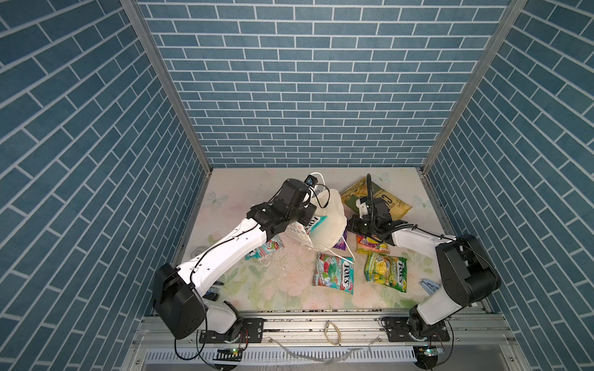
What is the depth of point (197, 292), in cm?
41.8
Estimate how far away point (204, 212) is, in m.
1.077
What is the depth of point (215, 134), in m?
1.104
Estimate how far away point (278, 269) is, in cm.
88.7
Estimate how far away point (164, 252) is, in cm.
88.7
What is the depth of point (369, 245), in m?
0.918
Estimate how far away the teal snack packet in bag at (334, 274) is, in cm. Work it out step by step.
Endpoints: (314, 271), (353, 276)
True span ≈ 15.0 cm
Span in pixels = √((353 - 314)² + (276 - 271)²) = 39 px
Focal length ≈ 230 px
Depth = focal length × true span / span in pixels = 230 × 15.0 / 39 = 88.5 cm
